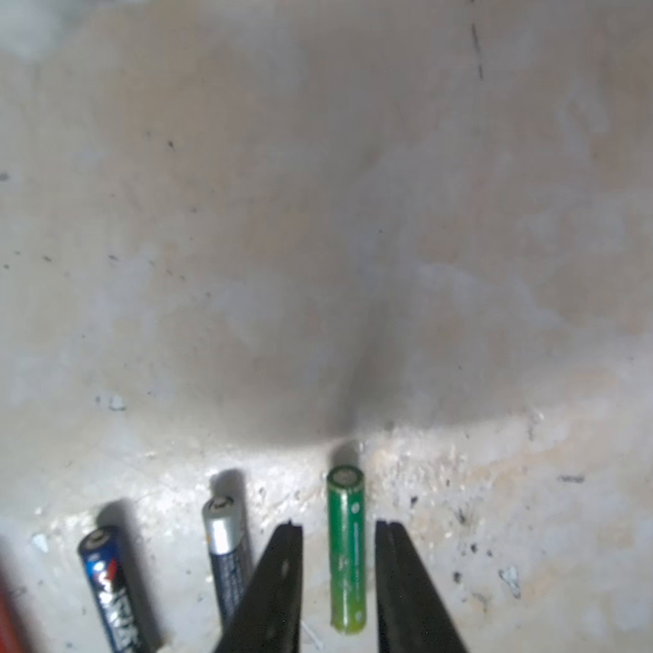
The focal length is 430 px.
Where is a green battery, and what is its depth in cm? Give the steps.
Pixel: (345, 560)
Edges: (344, 464), (351, 634)
Span in the image = √((351 − 344)² + (634 − 464)²) = 170 px
Actual span ≈ 4.5 cm
Depth = focal length × actual span / span in the image = 430 × 4.5 / 170 = 11.4 cm
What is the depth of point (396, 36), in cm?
9.9
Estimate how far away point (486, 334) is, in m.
0.11
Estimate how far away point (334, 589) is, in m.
0.12
